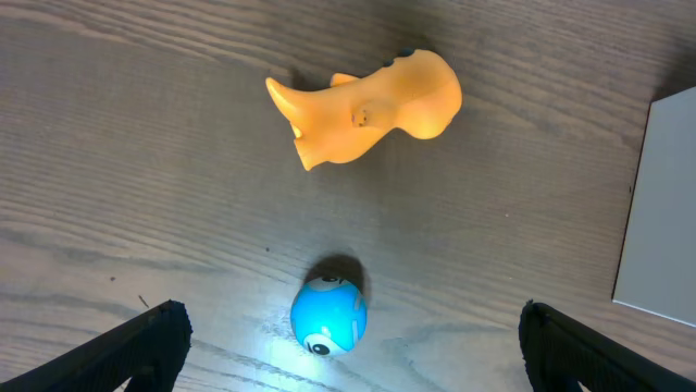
On the screen, which way vertically is the yellow toy @ 407,98 from the blue ball @ 330,308? Up or down?
=> up
Can you tell me if the blue ball @ 330,308 is too wide for a gripper that opens to 9.1 centimetres? (Y/N)
=> N
